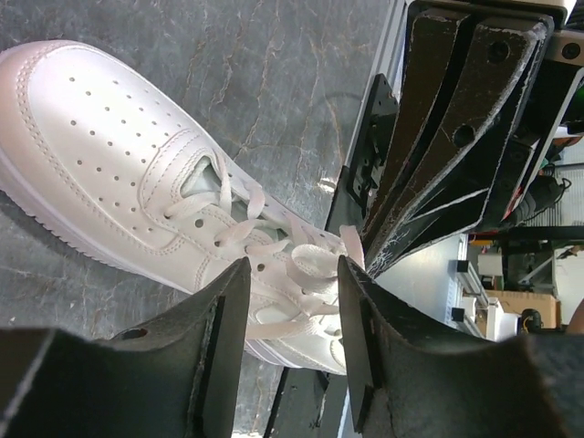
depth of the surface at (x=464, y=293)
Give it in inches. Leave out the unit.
33.8

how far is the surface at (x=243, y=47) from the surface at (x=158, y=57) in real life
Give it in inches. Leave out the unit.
3.4

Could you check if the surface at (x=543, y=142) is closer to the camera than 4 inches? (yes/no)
no

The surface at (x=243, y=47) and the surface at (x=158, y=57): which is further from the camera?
surface at (x=243, y=47)

